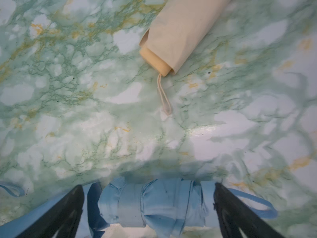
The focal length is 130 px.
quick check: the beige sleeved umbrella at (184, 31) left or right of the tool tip Right.
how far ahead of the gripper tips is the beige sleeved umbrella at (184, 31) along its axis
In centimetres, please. 13.5 centimetres.
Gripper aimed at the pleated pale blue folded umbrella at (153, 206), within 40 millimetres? No.
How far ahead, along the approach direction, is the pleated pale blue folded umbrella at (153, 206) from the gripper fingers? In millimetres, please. 37 millimetres.
